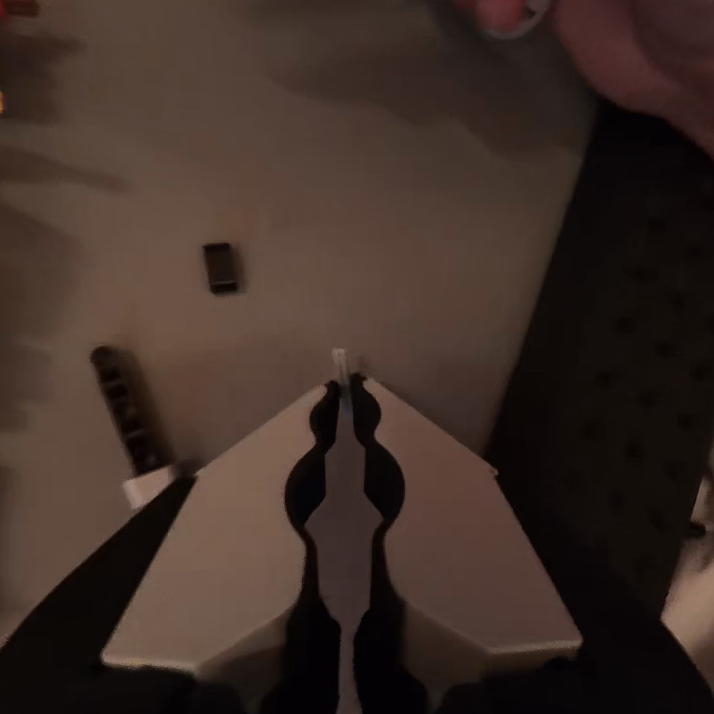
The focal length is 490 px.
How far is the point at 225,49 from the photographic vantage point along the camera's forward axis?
6.88 inches

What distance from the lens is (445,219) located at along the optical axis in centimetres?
19.7

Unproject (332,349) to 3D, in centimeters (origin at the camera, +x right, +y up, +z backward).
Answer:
(-0.9, 0.1, -17.7)

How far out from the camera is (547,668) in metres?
0.058

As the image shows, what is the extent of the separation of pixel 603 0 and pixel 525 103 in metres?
0.045

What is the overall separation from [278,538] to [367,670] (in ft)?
0.409

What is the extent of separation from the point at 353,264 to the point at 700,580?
201 mm

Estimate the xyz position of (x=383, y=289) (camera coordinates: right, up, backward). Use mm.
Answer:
(10, 23, -186)

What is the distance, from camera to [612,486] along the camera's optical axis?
189 millimetres

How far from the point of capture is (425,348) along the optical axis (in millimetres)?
190

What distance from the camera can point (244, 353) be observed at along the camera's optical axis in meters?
0.167

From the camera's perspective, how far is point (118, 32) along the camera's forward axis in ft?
0.539

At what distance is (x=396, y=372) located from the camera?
0.606 feet

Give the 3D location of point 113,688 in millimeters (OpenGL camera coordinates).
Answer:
(-30, -41, -55)

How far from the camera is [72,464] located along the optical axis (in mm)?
146
